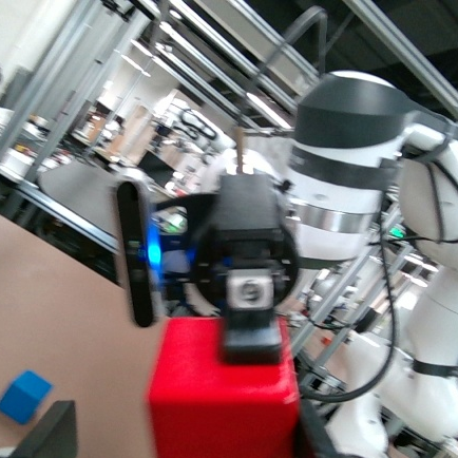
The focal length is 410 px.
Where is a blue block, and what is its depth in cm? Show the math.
Location: (20, 401)
Edge pixels: (9, 386), (38, 405)
Apparent size = sqrt((38 - 9)**2 + (405 - 386)**2) = 35 px
Real size ~ 4.9 cm
Depth = focal length * real size / apparent size = 410 * 4.9 / 35 = 57.4 cm
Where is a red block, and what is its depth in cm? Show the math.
Location: (224, 419)
Edge pixels: (150, 406), (298, 406)
Apparent size = 298 - 150 = 148 px
Real size ~ 5.0 cm
Depth = focal length * real size / apparent size = 410 * 5.0 / 148 = 13.9 cm
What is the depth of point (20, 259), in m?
1.009
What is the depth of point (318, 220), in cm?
36.2
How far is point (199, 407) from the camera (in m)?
0.138
